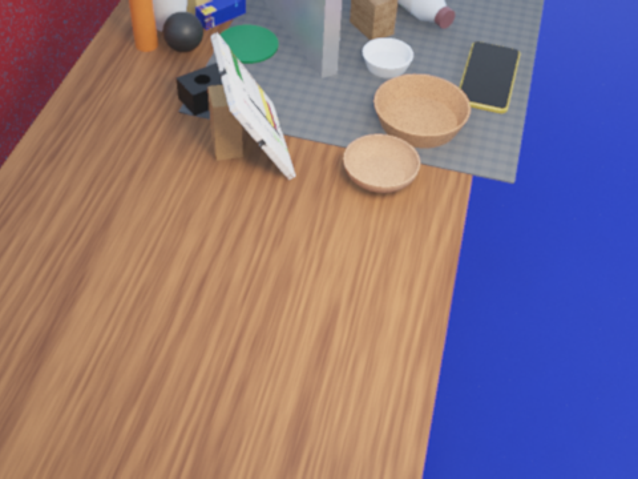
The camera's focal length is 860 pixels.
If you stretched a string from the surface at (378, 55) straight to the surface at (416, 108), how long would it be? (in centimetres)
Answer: 12.2 centimetres
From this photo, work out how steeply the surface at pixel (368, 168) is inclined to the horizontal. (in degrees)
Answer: 0 deg
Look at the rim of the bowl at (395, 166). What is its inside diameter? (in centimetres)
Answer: 9.0 centimetres
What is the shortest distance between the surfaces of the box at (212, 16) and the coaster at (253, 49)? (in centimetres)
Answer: 2.0 centimetres
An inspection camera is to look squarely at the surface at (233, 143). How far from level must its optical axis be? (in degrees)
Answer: 0 deg
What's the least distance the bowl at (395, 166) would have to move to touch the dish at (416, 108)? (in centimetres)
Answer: 1.5 centimetres
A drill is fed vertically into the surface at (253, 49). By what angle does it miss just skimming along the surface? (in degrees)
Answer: 90 deg
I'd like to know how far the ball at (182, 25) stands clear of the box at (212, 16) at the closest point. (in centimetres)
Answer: 2.3 centimetres
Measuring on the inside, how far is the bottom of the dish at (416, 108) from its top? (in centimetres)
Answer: 2.8 centimetres
